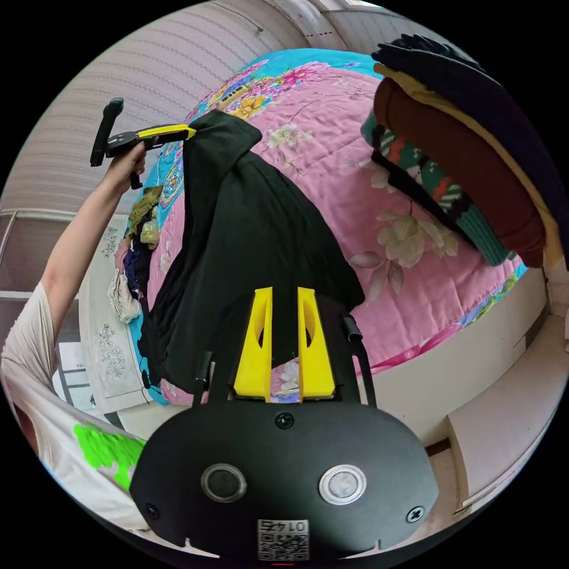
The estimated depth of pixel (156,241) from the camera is 83 centimeters.
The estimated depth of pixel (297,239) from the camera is 37 centimeters.
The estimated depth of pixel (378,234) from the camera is 29 centimeters.
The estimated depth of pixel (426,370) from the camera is 77 centimeters.
